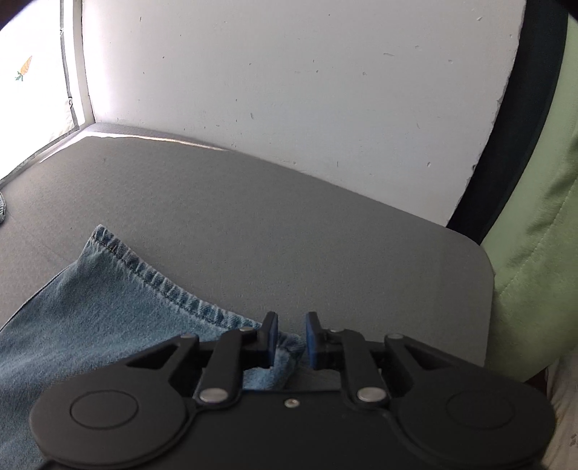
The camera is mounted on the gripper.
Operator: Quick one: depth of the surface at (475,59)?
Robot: 144 mm.
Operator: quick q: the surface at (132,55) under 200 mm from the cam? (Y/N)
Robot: N.
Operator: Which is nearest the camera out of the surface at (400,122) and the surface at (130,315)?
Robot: The surface at (130,315).
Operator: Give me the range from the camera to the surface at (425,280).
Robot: 188 mm.
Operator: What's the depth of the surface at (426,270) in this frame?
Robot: 195 mm.
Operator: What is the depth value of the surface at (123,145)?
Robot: 350 mm.
